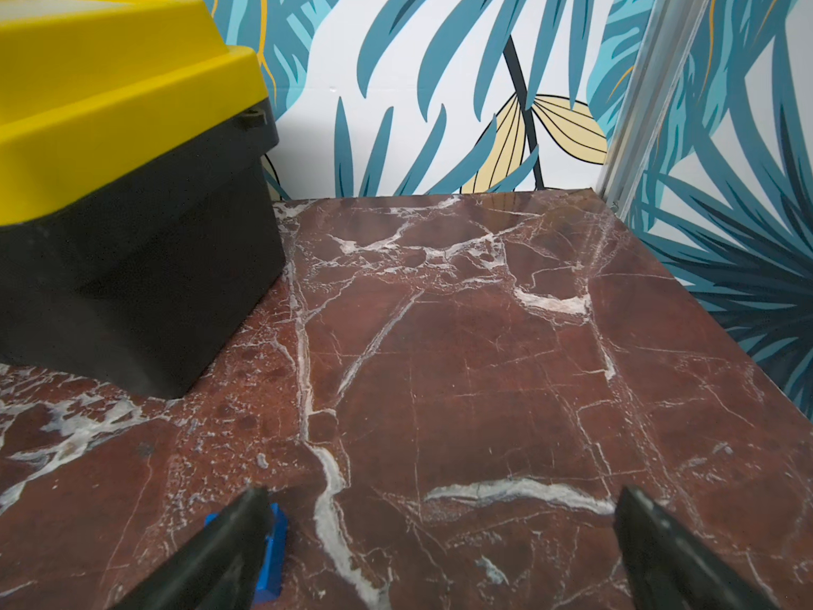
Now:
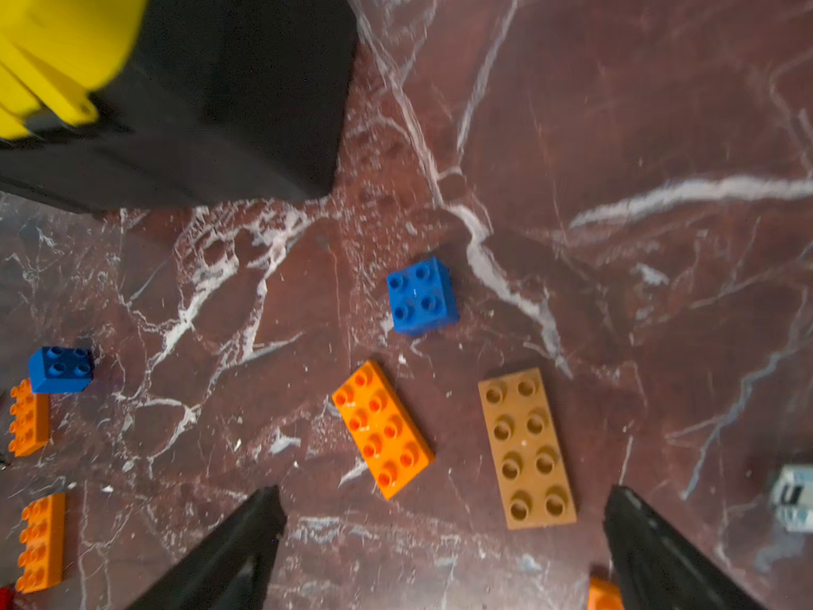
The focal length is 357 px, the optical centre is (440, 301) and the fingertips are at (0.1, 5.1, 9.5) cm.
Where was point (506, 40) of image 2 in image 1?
[400, 322]
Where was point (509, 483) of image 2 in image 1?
out of view
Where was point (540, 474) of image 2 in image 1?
out of view
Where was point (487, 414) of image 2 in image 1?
out of view
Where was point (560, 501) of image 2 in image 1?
out of view
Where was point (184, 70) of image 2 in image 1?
[93, 247]
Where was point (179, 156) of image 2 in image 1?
[19, 308]
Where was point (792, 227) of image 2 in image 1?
[602, 542]
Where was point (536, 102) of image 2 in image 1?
[415, 375]
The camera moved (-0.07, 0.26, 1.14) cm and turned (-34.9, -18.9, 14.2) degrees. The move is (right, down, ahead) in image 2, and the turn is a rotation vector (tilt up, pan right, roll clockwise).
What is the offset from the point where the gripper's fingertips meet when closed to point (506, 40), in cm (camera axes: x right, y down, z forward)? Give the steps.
Match in image 1: (400, 322)
Lens distortion: small, but non-square pixels can throw off triangulation
Estimated depth ≈ 22.7 cm
Right of the camera ≈ 4.2 cm
Down from the camera ≈ -15.4 cm
Offset = (right, down, depth) - fingertips = (4.2, -15.4, 22.7) - (0.1, 5.1, 9.5) = (4.1, -20.5, 13.2) cm
If I closed now, would that point be between the fingertips? no
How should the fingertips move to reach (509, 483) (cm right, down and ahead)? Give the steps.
Match in image 1: out of view, so can't triangulate
Estimated depth ≈ 16.9 cm
Right of the camera ≈ 3.3 cm
Down from the camera ≈ 8.1 cm
Offset = (right, down, depth) - fingertips = (3.3, 8.1, 16.9) - (0.1, 5.1, 9.5) = (3.2, 3.0, 7.4) cm
If I closed now, would that point be between the fingertips? no
